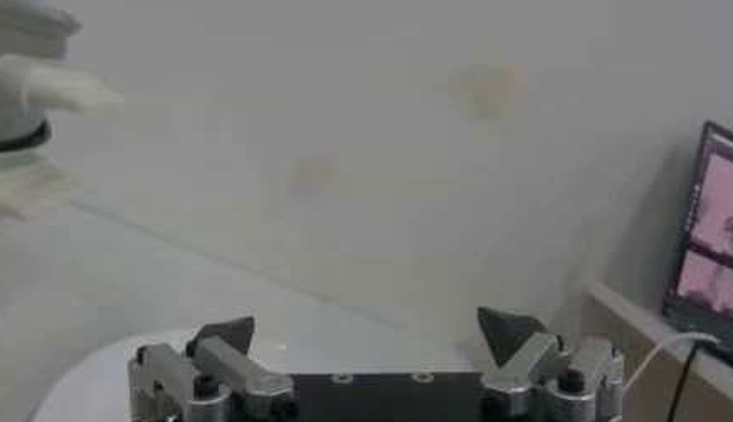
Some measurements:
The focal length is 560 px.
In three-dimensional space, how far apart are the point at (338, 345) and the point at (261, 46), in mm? 354 mm.
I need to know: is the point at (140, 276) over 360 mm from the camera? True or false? True.
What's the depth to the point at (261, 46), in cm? 64.7 cm.
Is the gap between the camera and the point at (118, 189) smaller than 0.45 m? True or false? False.
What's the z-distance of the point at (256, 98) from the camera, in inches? 25.9 in.
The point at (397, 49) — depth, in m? 0.672 m.
